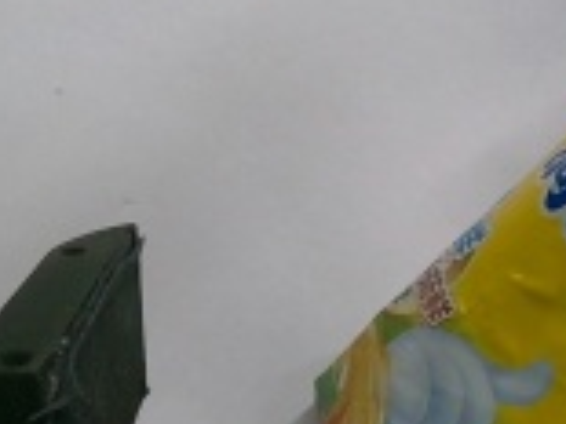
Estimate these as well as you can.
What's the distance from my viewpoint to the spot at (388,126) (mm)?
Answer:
Roughly 316 mm from the viewpoint.
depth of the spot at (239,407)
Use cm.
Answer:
About 23.2 cm.
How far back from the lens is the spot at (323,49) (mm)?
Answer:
327 mm from the camera.
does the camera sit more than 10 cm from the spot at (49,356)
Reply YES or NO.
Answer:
NO
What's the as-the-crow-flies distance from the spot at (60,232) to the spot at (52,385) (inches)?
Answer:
7.0 in
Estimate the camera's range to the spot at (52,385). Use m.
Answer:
Roughly 0.072 m from the viewpoint.
